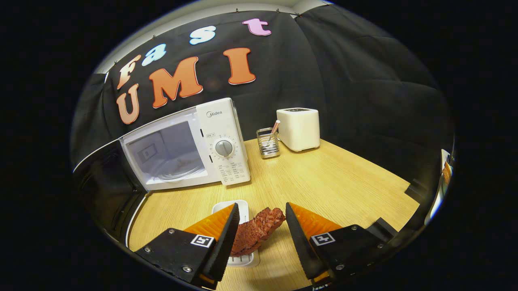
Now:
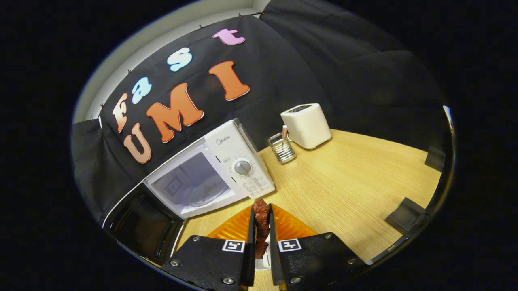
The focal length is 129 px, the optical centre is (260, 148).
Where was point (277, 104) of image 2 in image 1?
[275, 101]
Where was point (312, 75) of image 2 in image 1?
[320, 84]
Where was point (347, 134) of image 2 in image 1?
[335, 147]
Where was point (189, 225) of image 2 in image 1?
[151, 198]
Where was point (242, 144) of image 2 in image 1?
[231, 123]
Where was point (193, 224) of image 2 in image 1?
[155, 199]
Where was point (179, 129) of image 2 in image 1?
[173, 98]
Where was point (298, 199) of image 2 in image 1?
[271, 195]
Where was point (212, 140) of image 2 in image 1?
[202, 111]
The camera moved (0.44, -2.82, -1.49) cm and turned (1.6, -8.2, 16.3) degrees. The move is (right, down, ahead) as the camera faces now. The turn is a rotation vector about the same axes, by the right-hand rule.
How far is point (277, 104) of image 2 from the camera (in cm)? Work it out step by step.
Same point in image 1: (275, 101)
Lens distortion: too large to triangulate
Depth by eye ≈ 70.1 cm
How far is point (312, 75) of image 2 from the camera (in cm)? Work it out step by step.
Same point in image 1: (320, 84)
Lens distortion: too large to triangulate
Depth by eye ≈ 65.6 cm
